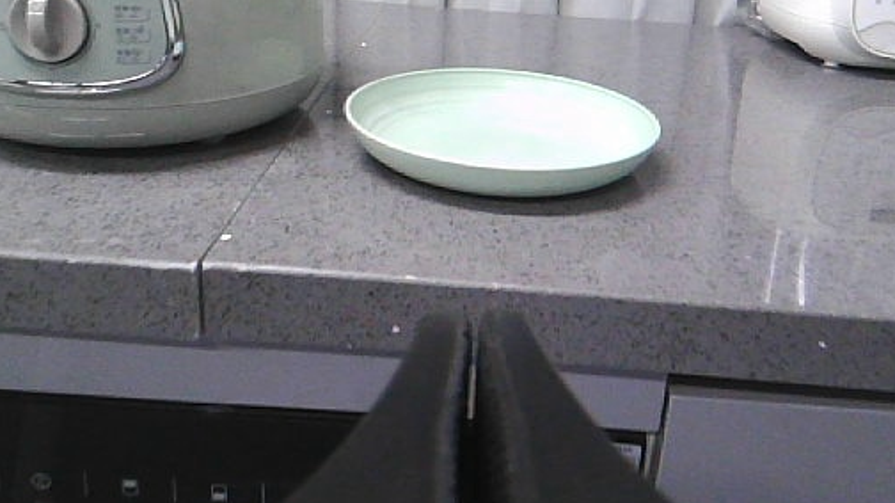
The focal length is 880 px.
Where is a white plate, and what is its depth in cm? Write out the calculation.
Position in the image: (496, 132)
Opposite edges: (349, 121), (654, 143)
Size in the image = √((654 - 349)² + (143 - 121)²) = 306 px
Real size ≈ 18.8 cm
Distance = focal length × real size / size in the image = 880 × 18.8 / 306 = 54.1 cm
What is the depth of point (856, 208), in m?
0.52
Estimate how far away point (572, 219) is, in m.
0.48
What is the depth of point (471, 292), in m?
0.40
